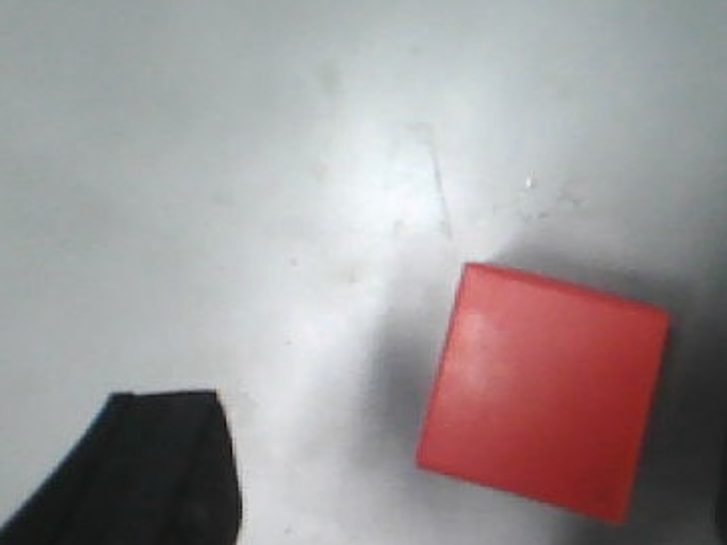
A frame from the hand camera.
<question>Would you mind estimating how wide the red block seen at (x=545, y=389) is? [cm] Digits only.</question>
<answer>3.5</answer>
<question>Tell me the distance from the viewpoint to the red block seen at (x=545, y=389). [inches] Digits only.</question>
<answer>6.4</answer>
